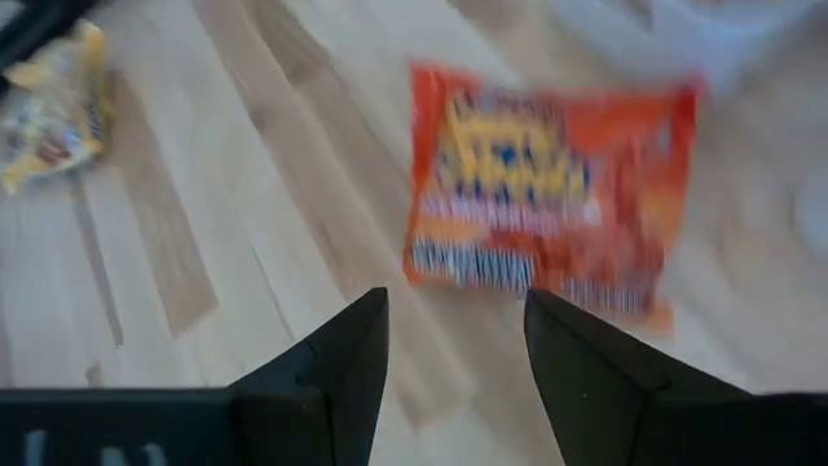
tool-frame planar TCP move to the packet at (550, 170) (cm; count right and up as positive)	(5.0, 1.5)
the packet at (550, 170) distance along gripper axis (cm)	9.9
